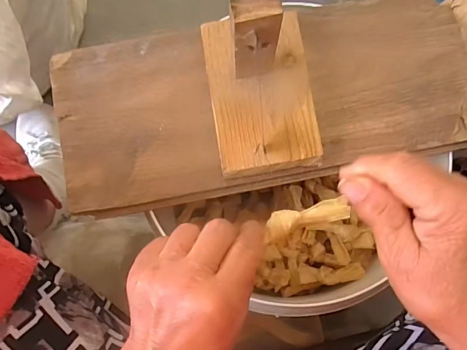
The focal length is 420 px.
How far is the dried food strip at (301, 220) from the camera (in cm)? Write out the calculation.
Opposite edges: (265, 234), (350, 206)
True size ~ 6.5 cm
Size in the image = sqrt((350 - 265)**2 + (234 - 206)**2) = 89 px
Distance = focal length * true size / size in the image = 420 * 6.5 / 89 = 30.7 cm
